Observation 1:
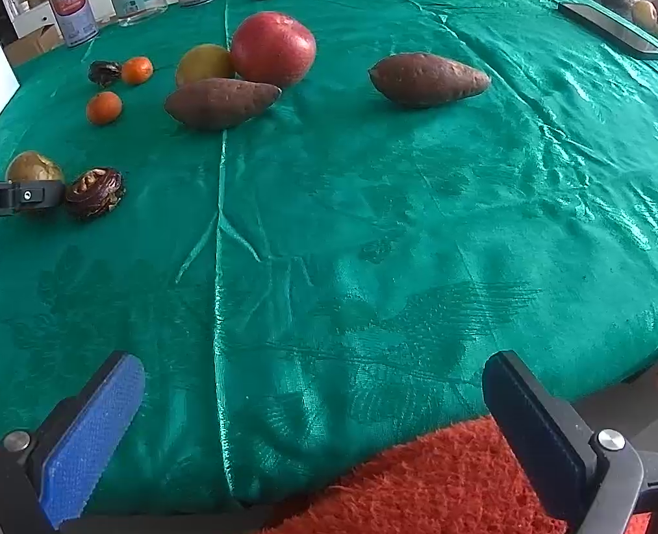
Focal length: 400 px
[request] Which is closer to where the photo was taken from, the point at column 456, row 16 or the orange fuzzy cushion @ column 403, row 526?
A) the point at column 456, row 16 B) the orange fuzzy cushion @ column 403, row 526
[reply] B
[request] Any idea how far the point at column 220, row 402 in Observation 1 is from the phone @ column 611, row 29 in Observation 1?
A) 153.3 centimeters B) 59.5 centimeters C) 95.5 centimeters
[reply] B
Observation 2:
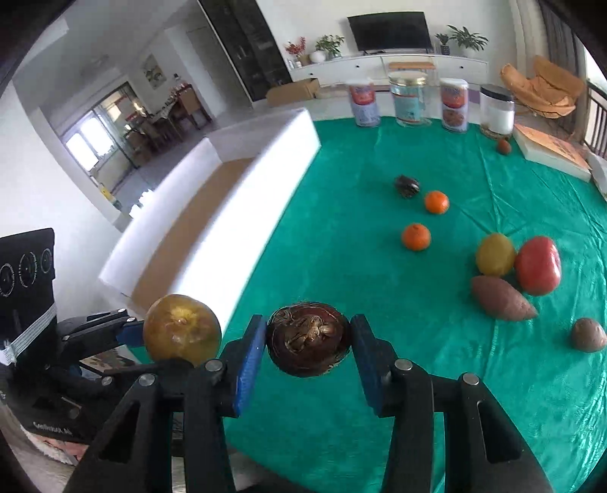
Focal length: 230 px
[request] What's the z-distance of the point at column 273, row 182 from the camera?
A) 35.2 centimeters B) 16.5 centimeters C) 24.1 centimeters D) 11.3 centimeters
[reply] A
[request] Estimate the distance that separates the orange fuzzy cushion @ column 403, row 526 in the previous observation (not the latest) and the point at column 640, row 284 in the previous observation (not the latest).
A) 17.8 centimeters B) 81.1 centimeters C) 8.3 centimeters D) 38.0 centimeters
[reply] A
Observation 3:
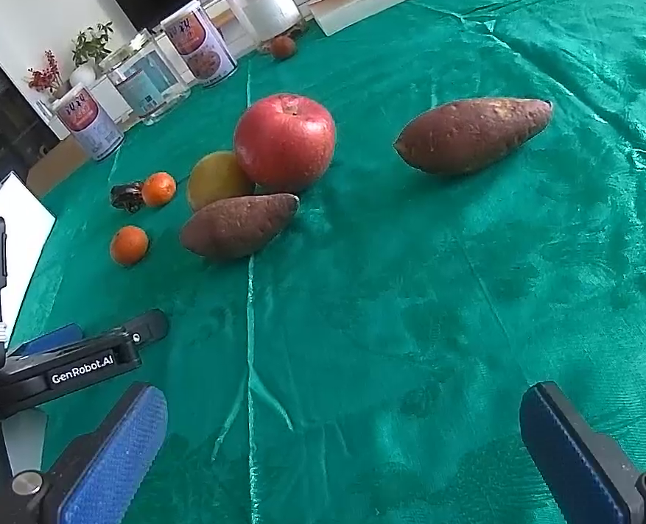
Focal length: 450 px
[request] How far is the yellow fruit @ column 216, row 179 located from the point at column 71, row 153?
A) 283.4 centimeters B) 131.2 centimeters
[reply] A
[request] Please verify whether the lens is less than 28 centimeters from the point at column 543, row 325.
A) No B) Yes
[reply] B
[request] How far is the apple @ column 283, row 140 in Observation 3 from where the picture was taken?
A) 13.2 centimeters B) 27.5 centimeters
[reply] B
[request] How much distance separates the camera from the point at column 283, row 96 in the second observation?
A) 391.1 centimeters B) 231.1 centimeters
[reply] B
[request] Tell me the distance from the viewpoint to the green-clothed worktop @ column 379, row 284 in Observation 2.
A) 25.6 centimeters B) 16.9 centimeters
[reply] A
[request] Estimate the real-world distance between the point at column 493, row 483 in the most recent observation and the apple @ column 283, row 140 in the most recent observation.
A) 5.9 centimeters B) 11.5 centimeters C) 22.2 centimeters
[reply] C
